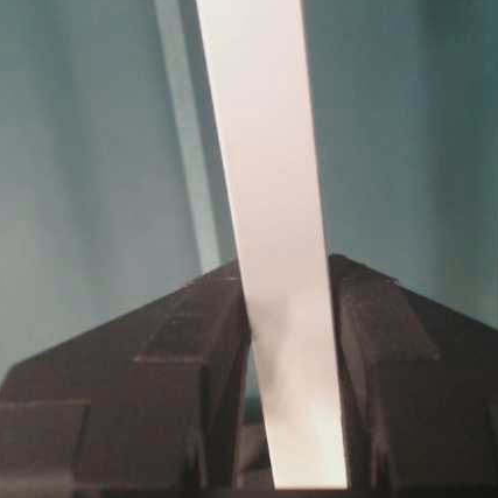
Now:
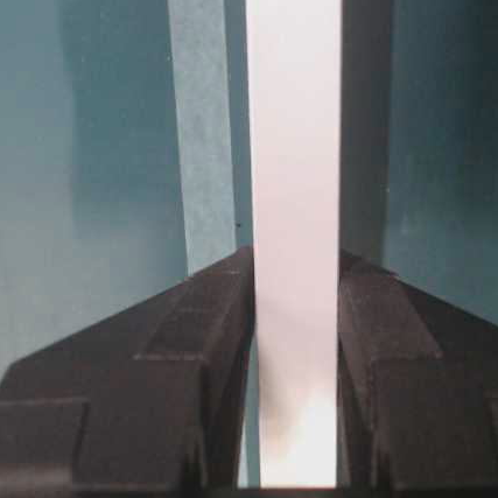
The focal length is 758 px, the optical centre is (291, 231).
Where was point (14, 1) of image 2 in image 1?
out of view
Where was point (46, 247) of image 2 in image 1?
[103, 39]
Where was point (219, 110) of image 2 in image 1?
out of view
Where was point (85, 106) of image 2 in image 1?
out of view
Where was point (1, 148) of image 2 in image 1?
out of view
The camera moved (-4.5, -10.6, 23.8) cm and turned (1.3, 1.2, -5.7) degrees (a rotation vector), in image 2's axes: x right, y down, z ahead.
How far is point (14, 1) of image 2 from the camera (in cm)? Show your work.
Same point in image 1: out of view, so can't triangulate
Depth ≈ 14.3 cm
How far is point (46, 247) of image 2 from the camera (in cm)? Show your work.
Same point in image 1: (103, 39)
Lens distortion: small
Corrected for the turn = (103, 39) rotated by (-1.3, -1.2, 5.7) degrees = (106, 38)
Disparity in y = 38 - 247 = -209 px
Pixels from centre = 38 - 231 = -193 px
Depth = (focal length * move down - pixels from centre * move ahead) / disparity = (758 * (-10.6) - (-193) * 23.8) / (-209) = (-8034.8 - (-4593.4)) / (-209) = -3441.4 / (-209) = 16.5 cm
